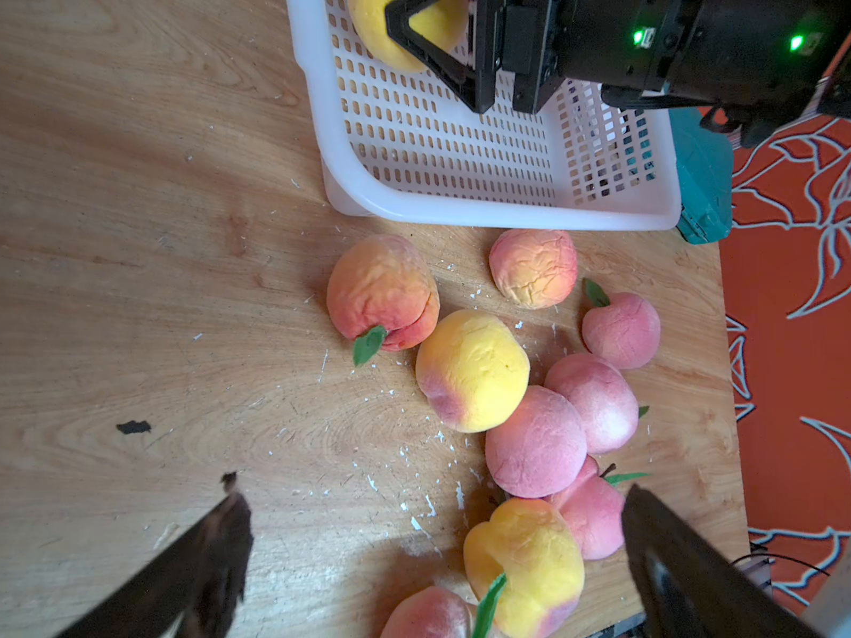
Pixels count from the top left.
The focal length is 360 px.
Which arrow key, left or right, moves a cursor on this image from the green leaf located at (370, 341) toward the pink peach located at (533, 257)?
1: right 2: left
1
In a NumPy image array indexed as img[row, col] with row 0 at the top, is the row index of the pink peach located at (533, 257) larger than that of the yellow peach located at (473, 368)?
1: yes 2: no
2
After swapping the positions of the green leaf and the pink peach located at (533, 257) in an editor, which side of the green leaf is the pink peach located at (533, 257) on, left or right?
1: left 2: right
1
